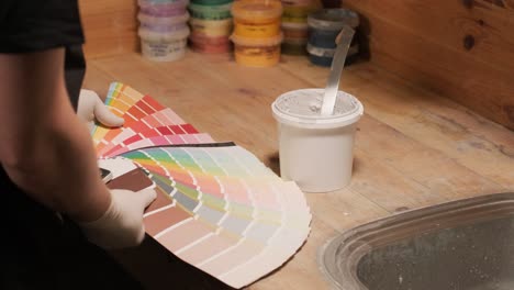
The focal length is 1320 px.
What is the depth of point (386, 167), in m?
2.028
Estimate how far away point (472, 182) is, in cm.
198.9
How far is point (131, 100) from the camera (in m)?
2.185
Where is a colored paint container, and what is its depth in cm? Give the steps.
Location: (257, 51)
Opposite edges: (234, 49), (279, 52)
Size in the image = √((279 - 234)² + (52 - 49)²) = 45 px
Real size ≈ 8.3 cm
Distance = focal length · real size / size in the image = 1320 · 8.3 / 45 = 243.5 cm
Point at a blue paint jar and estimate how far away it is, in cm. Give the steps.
Location: (328, 33)
Opposite edges: (313, 63), (343, 9)
Size in the image = √((343 - 313)² + (63 - 9)²) = 62 px
Real size ≈ 11.2 cm
Distance = focal length · real size / size in the image = 1320 · 11.2 / 62 = 238.5 cm
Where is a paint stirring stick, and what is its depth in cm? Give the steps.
Location: (337, 73)
Opposite edges: (327, 114), (347, 25)
Size in the image = √((347 - 327)² + (114 - 25)²) = 91 px
Real size ≈ 13.5 cm
Distance = focal length · real size / size in the image = 1320 · 13.5 / 91 = 195.8 cm
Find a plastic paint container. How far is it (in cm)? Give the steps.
Location: (315, 140)
Opposite edges: (305, 89), (326, 191)
Size in the image = √((326 - 305)² + (191 - 89)²) = 104 px
Real size ≈ 15.3 cm
Distance = focal length · real size / size in the image = 1320 · 15.3 / 104 = 194.2 cm
